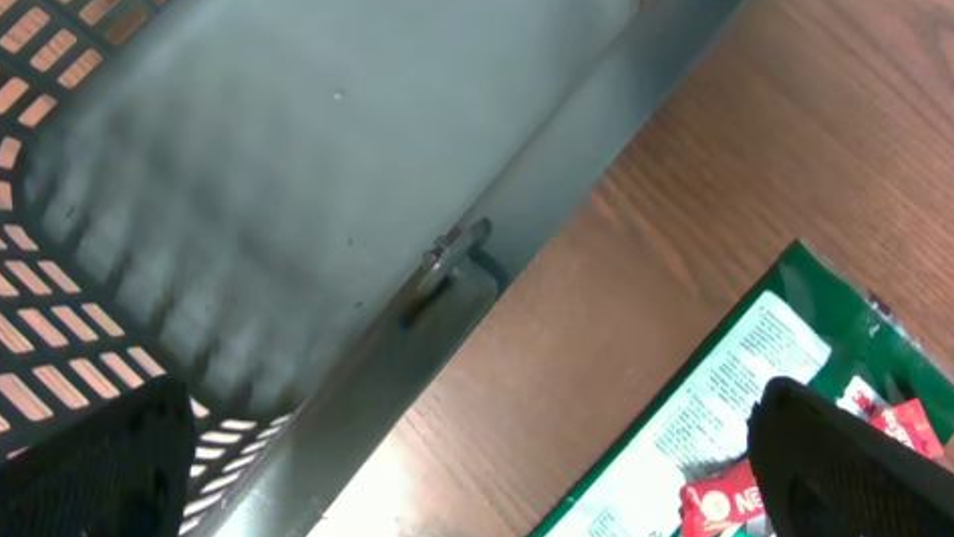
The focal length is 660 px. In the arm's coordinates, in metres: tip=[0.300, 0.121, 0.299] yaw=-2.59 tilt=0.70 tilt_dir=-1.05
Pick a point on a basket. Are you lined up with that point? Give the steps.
Basket: at (228, 192)
Spot straight below the gripper: (450, 359)
Offset right in the image ≈ -0.140 m
Offset up in the image ≈ 0.100 m
Image right, in the arm's axes = (cos(yaw), sin(yaw)) = (cos(-2.59), sin(-2.59)) = (-0.852, -0.524)
Image up, in the arm's axes = (-sin(yaw), cos(yaw)) = (0.524, -0.852)
Move = offset right · image right + offset up · image up = -0.140 · (-0.852, -0.524) + 0.100 · (0.524, -0.852) = (0.172, -0.012) m
New position = tip + move = (0.300, 0.121) + (0.172, -0.012) = (0.472, 0.109) m
Length of the move = √(0.172² + (-0.012)²) = 0.172 m
Lined up (within 0.02 m)? 0.172 ≥ 0.02, so no
